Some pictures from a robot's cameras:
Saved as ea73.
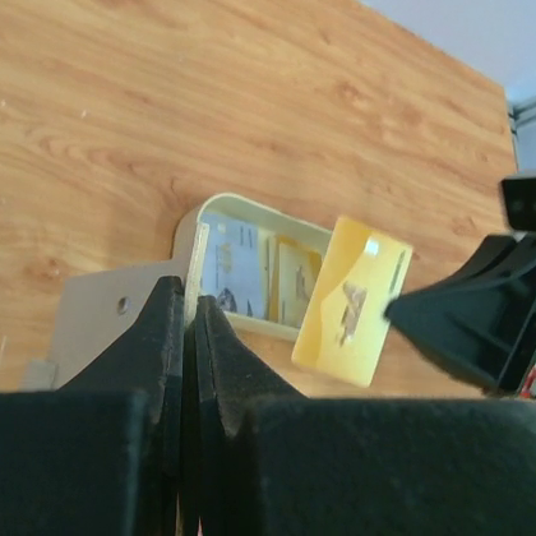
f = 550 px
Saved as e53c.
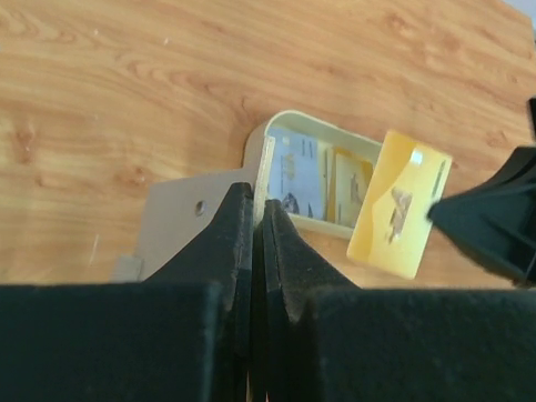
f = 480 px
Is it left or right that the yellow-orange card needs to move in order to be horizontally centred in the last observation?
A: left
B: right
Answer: A: left
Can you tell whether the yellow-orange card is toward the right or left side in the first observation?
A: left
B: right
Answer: B: right
